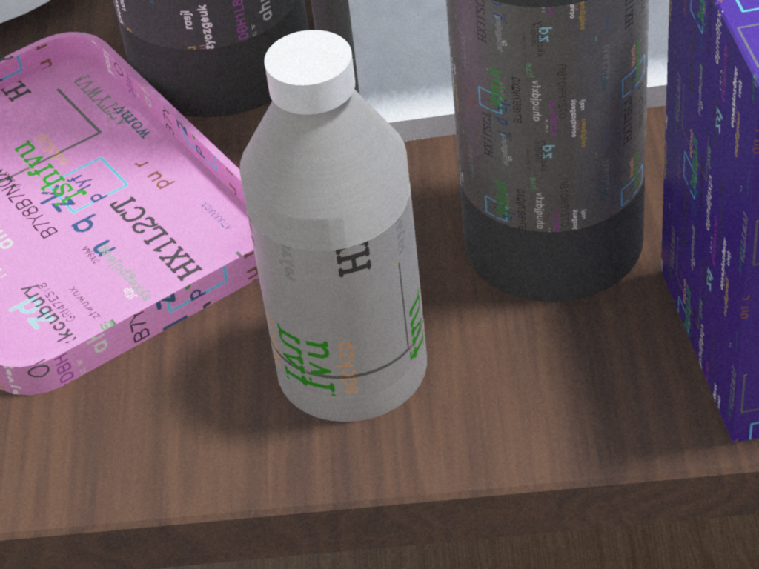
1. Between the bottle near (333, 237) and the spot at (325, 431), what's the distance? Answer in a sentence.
The distance separating the bottle near (333, 237) and the spot at (325, 431) is roughly 10.1 centimetres.
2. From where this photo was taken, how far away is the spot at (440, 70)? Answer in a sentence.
The depth of the spot at (440, 70) is 85.4 centimetres.
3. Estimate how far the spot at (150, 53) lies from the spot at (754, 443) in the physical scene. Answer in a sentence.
From the spot at (754, 443) to the spot at (150, 53) it is 33.1 centimetres.
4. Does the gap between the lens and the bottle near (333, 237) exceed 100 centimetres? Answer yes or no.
no
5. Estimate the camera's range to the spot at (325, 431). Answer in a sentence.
The depth at the spot at (325, 431) is 72.2 centimetres.
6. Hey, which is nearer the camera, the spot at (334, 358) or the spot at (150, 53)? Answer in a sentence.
Of the spot at (334, 358) and the spot at (150, 53), nearest the camera position is the spot at (334, 358).
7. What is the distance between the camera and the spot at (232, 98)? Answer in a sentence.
The estimated depth of the spot at (232, 98) from the camera is 85.7 centimetres.
